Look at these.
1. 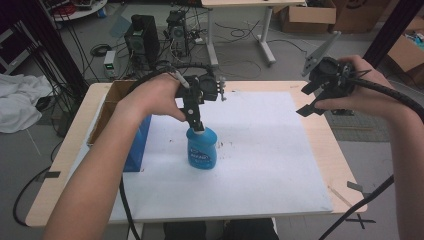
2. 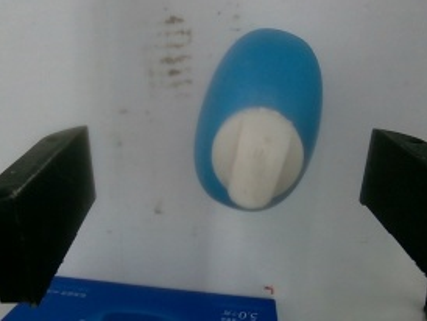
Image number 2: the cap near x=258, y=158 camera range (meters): 0.112
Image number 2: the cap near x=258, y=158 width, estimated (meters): 0.032
